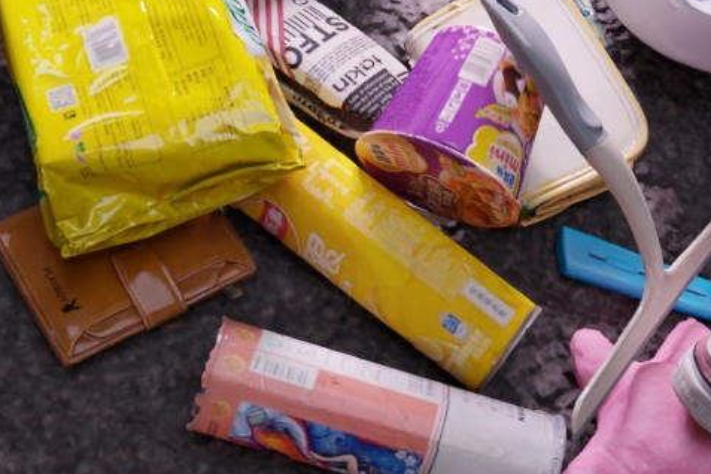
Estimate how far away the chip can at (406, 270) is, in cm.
86.9
